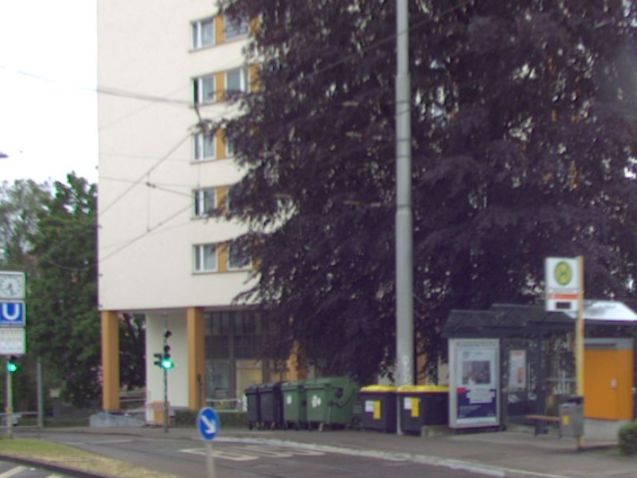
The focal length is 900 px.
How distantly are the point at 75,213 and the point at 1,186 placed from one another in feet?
60.2

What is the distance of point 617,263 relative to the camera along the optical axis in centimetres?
2171

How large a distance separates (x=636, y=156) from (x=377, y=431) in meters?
11.4

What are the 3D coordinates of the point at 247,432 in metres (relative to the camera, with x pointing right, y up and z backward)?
(-1.73, -4.64, -22.03)

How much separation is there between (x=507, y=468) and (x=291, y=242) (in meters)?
14.7

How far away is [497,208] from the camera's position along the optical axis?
2080cm

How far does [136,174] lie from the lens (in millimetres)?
48214

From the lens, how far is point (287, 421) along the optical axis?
2293 cm

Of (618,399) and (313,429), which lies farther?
(313,429)

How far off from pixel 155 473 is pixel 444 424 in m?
9.65

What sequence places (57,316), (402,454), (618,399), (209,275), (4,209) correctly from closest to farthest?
(402,454) → (618,399) → (209,275) → (57,316) → (4,209)

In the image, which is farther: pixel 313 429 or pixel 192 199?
pixel 192 199

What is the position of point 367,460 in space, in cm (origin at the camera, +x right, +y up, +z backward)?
(80, -354, -1446)

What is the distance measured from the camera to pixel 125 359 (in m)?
59.9

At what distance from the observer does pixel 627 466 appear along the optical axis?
12.1m

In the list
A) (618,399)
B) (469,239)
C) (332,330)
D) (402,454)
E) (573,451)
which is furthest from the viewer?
(332,330)

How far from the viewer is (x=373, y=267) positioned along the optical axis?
27.1m

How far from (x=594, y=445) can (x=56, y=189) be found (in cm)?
5320

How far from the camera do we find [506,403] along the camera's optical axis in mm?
20707

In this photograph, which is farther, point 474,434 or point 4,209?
point 4,209

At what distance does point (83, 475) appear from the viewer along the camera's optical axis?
12061mm

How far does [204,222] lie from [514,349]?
2674 centimetres

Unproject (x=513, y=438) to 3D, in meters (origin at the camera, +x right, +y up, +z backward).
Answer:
(3.56, -3.54, -15.84)
